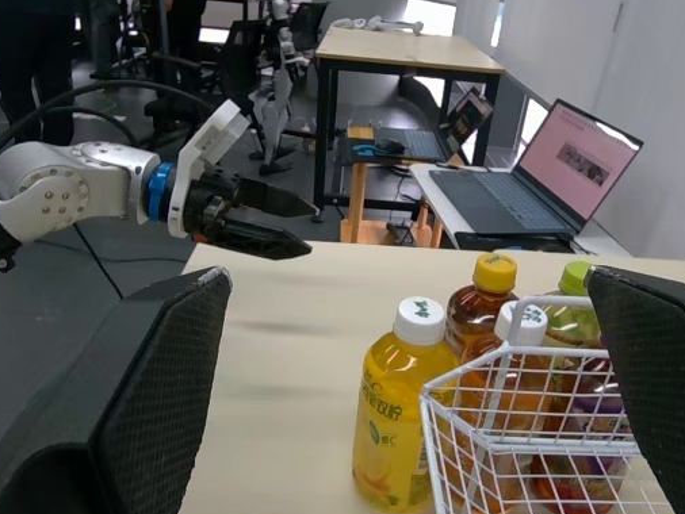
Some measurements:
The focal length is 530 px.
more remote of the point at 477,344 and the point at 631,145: the point at 631,145
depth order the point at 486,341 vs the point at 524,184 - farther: the point at 524,184
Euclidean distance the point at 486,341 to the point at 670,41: 989 millimetres
